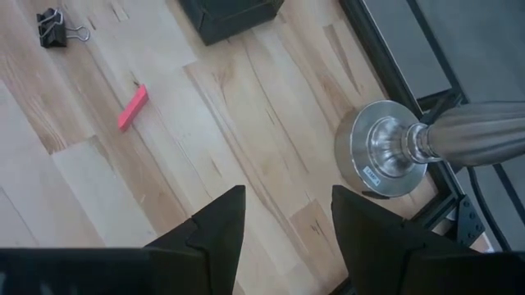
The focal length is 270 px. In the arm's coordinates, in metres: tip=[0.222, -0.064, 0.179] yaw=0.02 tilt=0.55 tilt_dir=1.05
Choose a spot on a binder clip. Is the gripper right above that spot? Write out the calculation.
Binder clip: at (53, 29)
Where the gripper would land: (218, 183)
Error right in the picture ≈ -0.165 m
Error up in the picture ≈ 0.147 m
Picture right, in the arm's axes = (cos(yaw), sin(yaw)) = (cos(0.02), sin(0.02)) = (1.000, 0.020)
Picture up, in the arm's axes = (-sin(yaw), cos(yaw)) = (-0.020, 1.000)
Move = error right * picture right + error up * picture up = -0.165 * (1.000, 0.020) + 0.147 * (-0.020, 1.000) = (-0.168, 0.144) m
Goal = tip + move = (0.222, -0.064) + (-0.168, 0.144) = (0.054, 0.080) m
Distance to move = sqrt((-0.168)^2 + 0.144^2) = 0.221 m
Lined up (within 0.02 m)? 0.221 >= 0.02, so no
